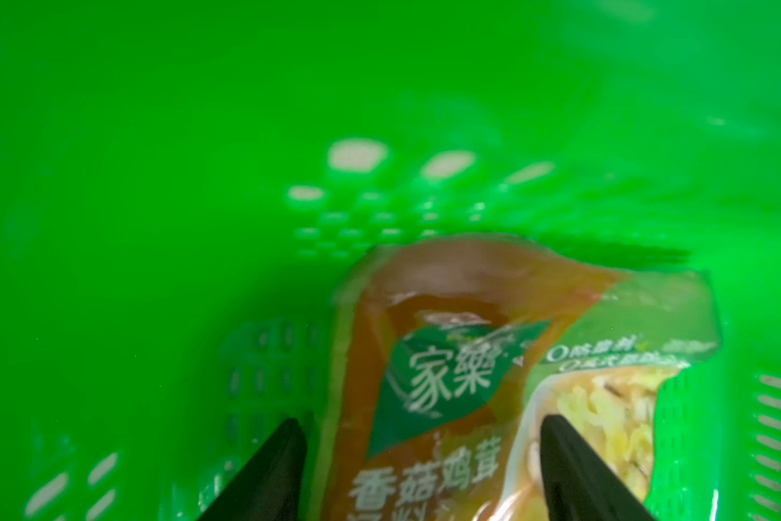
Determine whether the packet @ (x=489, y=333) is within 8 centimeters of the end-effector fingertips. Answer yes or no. yes
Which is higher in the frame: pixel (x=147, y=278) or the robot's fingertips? pixel (x=147, y=278)
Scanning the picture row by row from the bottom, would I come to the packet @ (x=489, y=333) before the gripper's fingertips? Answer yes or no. no
